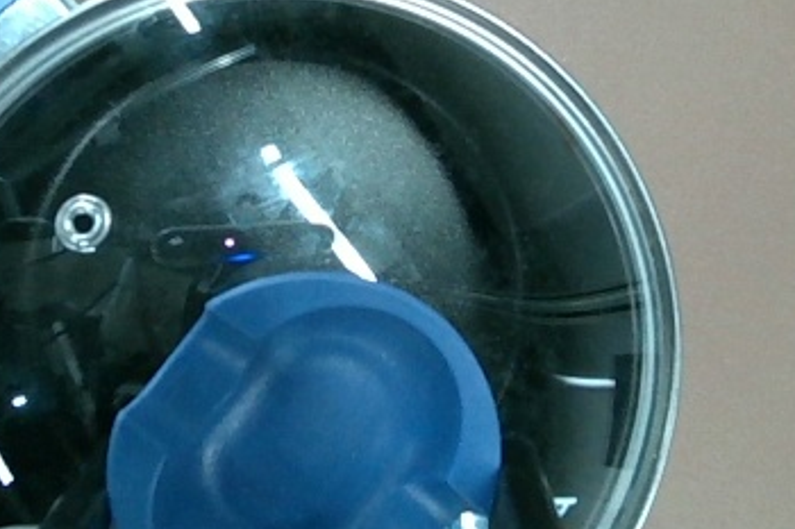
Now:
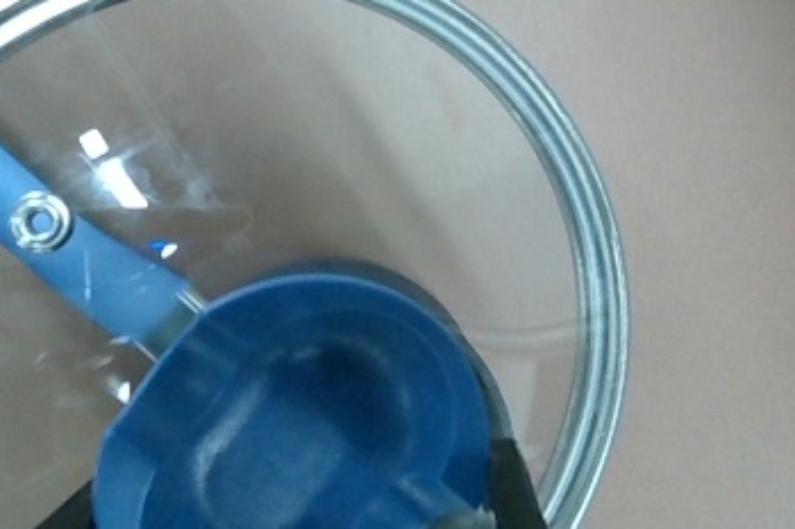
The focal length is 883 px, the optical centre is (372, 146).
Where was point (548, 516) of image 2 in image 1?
moved
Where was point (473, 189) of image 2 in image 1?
out of view
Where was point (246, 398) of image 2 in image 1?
moved
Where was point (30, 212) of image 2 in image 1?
moved
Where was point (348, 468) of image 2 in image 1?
moved
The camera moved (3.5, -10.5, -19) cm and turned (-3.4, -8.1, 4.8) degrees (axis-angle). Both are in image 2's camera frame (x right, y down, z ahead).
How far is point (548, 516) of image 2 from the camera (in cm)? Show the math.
In image 1: it moved, so can't triangulate
Depth by eye ≈ 20.1 cm
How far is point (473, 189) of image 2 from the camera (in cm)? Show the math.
In image 1: out of view, so can't triangulate
Depth by eye ≈ 45.5 cm
